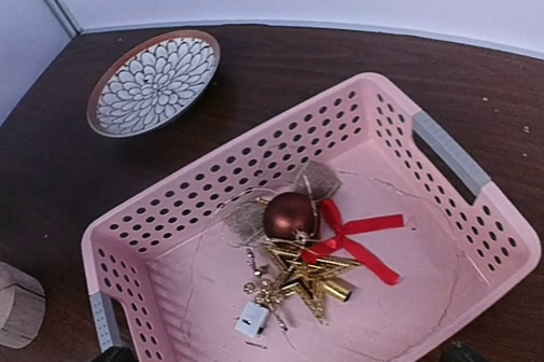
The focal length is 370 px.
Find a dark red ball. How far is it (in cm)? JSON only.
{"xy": [290, 214], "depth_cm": 30.0}
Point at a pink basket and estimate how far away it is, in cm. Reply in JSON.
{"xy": [158, 255], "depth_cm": 34.4}
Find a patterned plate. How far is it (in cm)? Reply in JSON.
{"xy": [153, 83], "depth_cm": 49.8}
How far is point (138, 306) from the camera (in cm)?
28.5
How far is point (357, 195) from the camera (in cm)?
33.4
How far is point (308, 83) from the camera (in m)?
0.434
